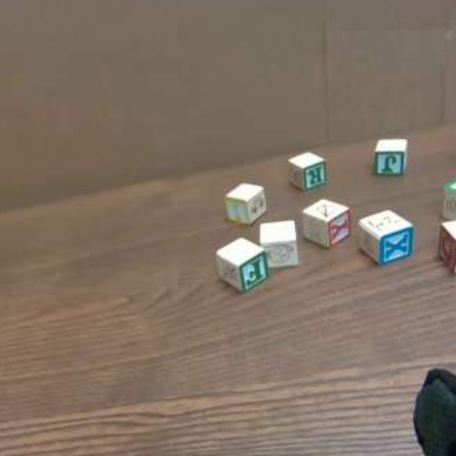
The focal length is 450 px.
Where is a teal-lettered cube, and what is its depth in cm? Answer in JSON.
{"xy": [390, 153], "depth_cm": 48.3}
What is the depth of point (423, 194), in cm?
44.9
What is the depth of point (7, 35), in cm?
56.3
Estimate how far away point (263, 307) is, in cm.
35.9
